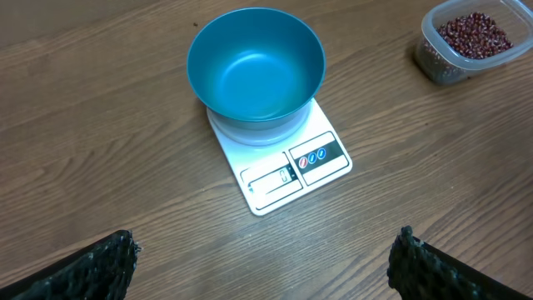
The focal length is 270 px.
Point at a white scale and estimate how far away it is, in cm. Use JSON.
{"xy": [289, 158], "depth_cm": 36.6}
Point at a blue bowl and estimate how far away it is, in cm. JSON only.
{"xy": [256, 59], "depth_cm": 39.7}
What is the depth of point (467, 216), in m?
0.36
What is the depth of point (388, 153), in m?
0.39
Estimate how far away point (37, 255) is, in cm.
33.8
